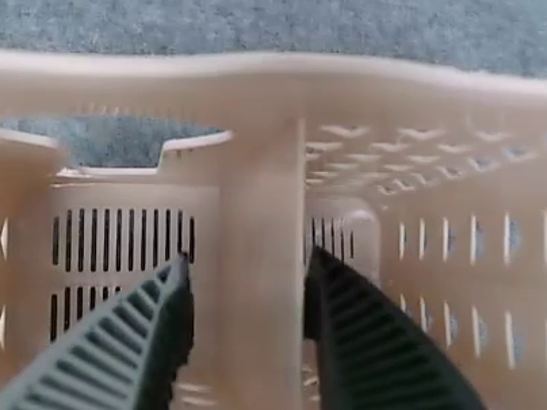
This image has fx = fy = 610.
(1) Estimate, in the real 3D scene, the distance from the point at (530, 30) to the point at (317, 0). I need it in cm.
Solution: Roughly 9 cm.
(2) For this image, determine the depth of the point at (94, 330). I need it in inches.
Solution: I'd estimate 4 in.
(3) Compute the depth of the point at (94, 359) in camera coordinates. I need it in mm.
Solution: Roughly 99 mm from the viewpoint.
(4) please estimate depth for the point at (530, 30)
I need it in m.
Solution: About 0.24 m from the camera.
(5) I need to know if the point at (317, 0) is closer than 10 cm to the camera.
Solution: Nope.
